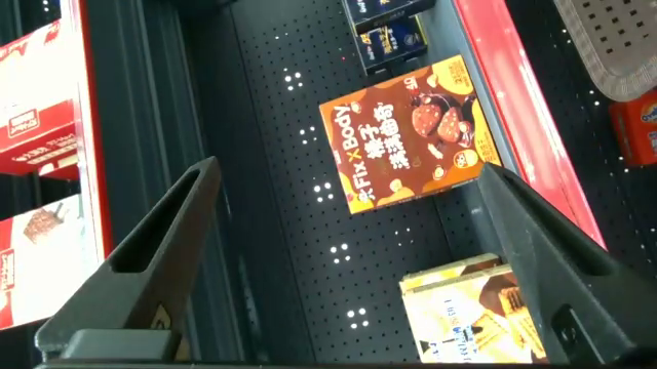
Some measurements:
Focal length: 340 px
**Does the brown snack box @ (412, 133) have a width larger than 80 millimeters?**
yes

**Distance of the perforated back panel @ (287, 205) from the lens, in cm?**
62.8 centimeters

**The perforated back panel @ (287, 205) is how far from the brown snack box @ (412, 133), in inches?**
12.6 inches

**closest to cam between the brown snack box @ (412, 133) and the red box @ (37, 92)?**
the brown snack box

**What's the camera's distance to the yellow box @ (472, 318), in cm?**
35.3 centimeters

